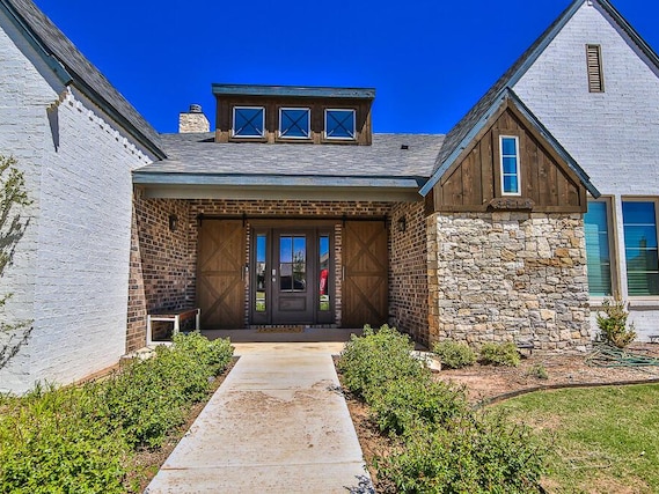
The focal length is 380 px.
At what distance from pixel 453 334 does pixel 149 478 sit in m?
5.01

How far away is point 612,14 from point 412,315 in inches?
301

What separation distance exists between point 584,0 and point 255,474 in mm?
10458

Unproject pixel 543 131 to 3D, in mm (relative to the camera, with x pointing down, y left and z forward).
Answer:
(-2039, -3769, 6736)

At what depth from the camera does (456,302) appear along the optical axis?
256 inches

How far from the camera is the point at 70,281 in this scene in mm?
4996

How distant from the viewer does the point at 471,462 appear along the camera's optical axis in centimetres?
229

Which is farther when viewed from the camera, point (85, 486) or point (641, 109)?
point (641, 109)

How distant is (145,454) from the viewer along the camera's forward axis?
122 inches

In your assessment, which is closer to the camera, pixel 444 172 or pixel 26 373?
pixel 26 373

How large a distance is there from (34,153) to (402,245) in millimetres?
6734

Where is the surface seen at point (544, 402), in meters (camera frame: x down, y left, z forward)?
(1.80, -2.49, 4.43)

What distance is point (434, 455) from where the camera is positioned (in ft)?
7.73

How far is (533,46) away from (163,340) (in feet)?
32.0

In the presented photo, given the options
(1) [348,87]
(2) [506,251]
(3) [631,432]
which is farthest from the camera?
(1) [348,87]

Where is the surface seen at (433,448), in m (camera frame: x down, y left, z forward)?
(1.27, -0.66, 2.42)

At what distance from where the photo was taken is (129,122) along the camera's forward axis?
648cm

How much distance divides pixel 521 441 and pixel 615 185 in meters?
7.53

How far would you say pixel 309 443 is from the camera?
326 centimetres

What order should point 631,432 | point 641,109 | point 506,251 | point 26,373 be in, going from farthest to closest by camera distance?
1. point 641,109
2. point 506,251
3. point 26,373
4. point 631,432

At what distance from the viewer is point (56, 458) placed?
87.1 inches

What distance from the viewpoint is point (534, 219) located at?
6761 mm

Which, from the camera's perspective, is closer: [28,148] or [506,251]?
[28,148]
